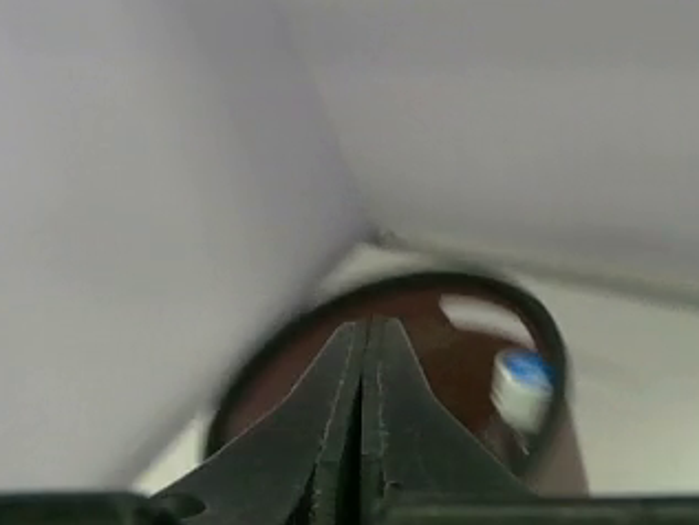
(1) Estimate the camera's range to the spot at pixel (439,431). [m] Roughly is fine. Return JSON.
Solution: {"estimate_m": 0.10}
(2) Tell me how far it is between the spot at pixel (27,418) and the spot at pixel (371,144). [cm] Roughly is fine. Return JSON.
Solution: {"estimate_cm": 44}
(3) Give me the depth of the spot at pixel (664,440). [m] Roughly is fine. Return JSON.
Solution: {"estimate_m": 0.65}
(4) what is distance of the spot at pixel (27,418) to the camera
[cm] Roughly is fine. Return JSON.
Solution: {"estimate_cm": 77}
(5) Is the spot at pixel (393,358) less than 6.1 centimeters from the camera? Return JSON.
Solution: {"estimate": false}
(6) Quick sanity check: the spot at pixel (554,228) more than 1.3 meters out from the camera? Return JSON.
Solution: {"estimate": false}
